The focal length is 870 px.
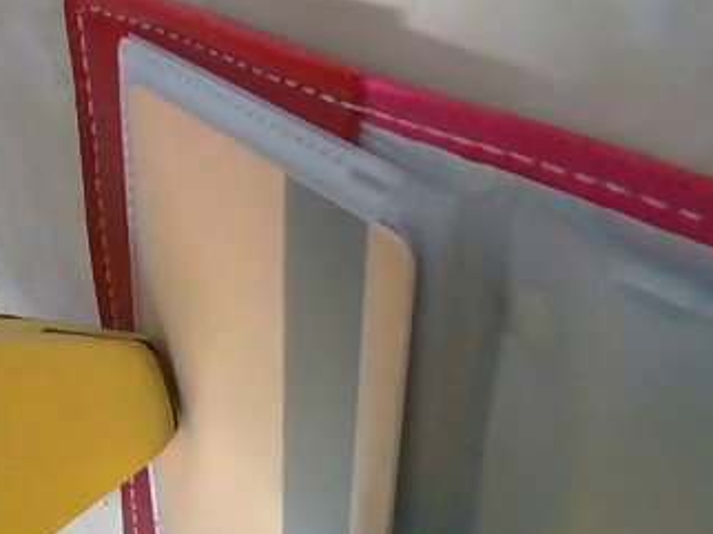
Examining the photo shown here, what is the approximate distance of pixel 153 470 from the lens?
150mm

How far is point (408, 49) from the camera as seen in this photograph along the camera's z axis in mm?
82

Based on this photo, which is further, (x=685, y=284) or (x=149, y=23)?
(x=149, y=23)

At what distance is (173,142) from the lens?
11.0cm

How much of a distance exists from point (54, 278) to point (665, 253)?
13.8 cm

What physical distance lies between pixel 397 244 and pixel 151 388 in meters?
0.06

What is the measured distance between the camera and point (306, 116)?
9.1 centimetres

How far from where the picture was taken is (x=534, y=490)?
8.3cm

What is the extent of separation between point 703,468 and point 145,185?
0.08m

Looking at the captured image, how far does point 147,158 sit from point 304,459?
45mm

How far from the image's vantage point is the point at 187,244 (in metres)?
0.12

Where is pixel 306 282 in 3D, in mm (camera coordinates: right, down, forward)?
(-5, 2, 95)

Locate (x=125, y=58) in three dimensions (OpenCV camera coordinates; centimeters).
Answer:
(-3.0, -2.7, 11.4)

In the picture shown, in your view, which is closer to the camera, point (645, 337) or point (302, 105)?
point (645, 337)

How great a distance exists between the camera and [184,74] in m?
0.10

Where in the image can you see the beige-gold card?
(211, 282)

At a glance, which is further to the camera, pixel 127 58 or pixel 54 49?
pixel 54 49

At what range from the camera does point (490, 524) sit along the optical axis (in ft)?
0.29
